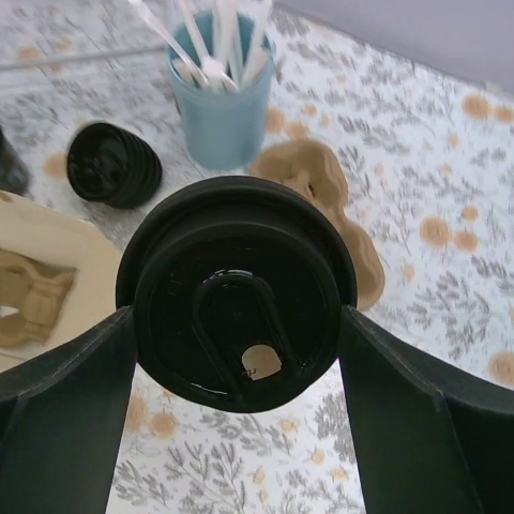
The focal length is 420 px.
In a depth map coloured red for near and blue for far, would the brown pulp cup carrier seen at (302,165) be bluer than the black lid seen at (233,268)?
yes
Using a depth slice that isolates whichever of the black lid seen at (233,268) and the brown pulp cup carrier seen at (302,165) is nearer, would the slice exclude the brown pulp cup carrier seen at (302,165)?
yes
